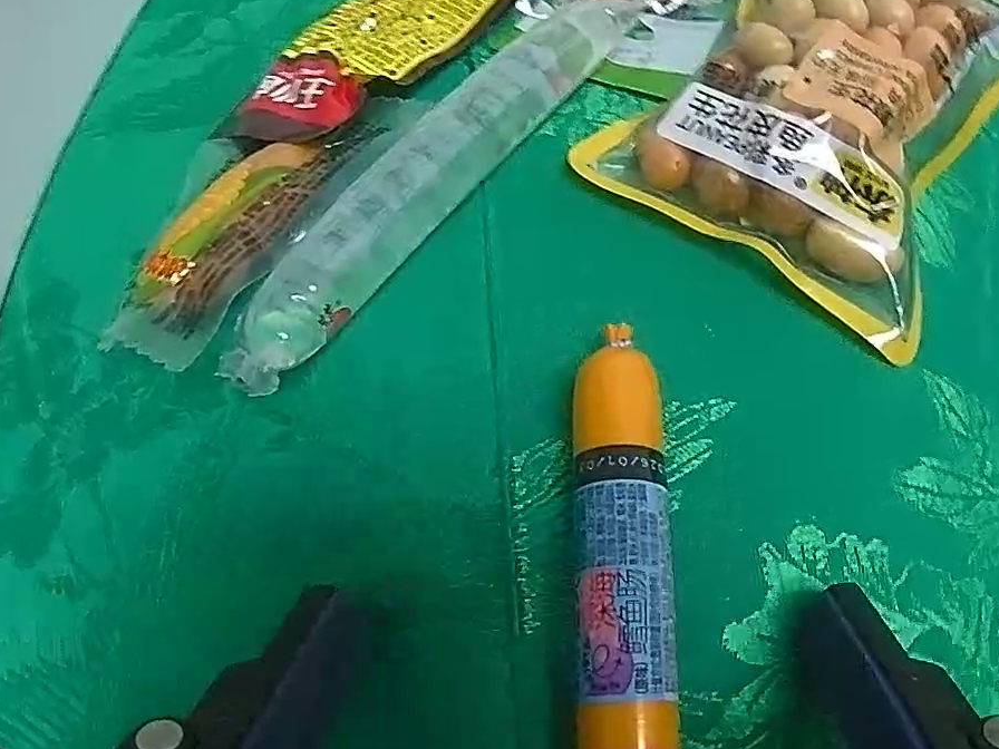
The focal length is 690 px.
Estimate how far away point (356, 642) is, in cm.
10.6
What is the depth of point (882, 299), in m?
0.140
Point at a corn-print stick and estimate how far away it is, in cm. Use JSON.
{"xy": [224, 235], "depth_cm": 13.5}
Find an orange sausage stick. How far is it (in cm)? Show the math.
Position in the image: (626, 615)
Edge pixels: (577, 610), (673, 607)
Apparent size = sqrt((673 - 577)**2 + (610 - 607)**2) = 96 px
Physical size ~ 1.6 cm
Depth = focal length * physical size / apparent size = 690 * 1.6 / 96 = 11.5 cm
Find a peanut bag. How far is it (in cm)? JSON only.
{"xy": [813, 115], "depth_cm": 14.2}
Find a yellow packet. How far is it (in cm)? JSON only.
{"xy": [424, 15], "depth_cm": 18.4}
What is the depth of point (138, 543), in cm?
12.4
